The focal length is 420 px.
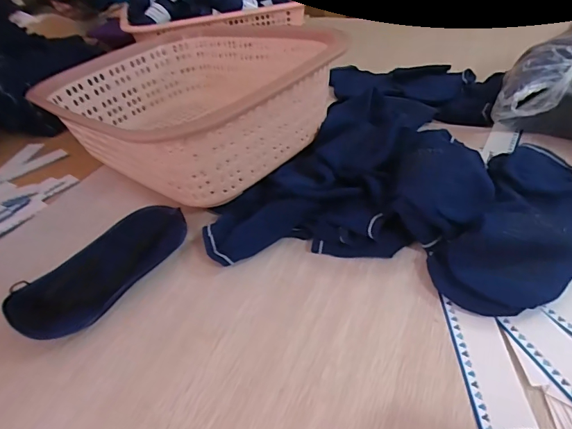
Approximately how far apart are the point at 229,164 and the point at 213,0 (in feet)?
2.099

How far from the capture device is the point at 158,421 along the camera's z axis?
294mm

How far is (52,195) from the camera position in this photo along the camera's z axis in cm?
62.9

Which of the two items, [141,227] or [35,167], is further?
[35,167]

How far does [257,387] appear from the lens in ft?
0.994

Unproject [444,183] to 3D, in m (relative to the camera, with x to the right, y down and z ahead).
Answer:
(0.137, -0.027, 0.363)

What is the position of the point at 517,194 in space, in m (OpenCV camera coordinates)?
(0.209, -0.019, 0.380)

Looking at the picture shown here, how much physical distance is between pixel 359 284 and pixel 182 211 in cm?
20.4

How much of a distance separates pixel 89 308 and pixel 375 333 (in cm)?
25.8

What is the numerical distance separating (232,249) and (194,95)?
43.1 cm

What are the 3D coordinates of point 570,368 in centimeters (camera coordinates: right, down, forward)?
(18.8, 10.2, 27.9)

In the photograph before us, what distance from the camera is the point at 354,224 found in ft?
1.258

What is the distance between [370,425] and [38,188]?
0.591 meters

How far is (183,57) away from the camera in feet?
2.312

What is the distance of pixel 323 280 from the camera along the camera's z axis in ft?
1.229

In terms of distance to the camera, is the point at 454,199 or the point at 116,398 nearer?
the point at 116,398

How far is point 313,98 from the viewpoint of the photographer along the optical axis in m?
0.461

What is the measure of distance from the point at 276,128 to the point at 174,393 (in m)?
0.259

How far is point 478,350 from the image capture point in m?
0.302

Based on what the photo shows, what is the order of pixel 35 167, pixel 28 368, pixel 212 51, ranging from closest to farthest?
pixel 28 368 → pixel 212 51 → pixel 35 167

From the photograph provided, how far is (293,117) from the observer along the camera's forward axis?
44.2cm

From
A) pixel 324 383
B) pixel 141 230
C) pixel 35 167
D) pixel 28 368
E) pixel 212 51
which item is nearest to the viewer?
pixel 324 383

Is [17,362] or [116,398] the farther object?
[17,362]
